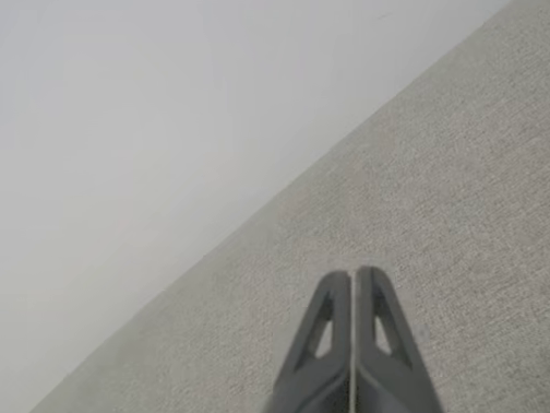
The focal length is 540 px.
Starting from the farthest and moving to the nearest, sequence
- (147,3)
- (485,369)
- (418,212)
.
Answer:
(147,3) > (418,212) > (485,369)

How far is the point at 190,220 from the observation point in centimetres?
58.7

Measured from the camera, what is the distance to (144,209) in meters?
0.581

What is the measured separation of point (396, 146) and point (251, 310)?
0.482 ft

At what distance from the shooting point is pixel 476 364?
0.205 metres

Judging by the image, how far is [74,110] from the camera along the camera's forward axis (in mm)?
524

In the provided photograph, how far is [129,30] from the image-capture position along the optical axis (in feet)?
1.612

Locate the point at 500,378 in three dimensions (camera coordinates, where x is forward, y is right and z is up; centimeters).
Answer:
(19.4, 8.4, -6.4)

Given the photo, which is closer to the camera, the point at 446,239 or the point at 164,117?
the point at 446,239

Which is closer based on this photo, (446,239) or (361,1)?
(446,239)

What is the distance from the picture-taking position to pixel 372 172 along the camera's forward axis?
0.359 meters

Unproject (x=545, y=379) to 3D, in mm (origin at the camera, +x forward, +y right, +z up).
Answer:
(181, 95, -61)

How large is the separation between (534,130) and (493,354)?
0.120 m

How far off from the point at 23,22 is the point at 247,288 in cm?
30.2

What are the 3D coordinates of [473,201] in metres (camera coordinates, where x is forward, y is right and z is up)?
(0.259, 0.099, 0.002)

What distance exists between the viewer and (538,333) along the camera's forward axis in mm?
192

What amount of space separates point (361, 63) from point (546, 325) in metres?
0.379

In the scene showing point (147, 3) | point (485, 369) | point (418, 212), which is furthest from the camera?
point (147, 3)

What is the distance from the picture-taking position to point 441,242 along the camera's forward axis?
0.850 feet

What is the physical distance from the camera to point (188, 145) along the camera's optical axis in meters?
0.549

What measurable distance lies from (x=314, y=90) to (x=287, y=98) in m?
0.028

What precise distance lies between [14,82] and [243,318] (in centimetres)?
31.1
